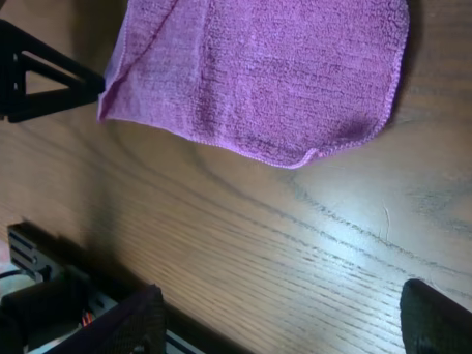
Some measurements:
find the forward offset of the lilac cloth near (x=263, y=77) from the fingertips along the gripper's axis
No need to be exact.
6 in
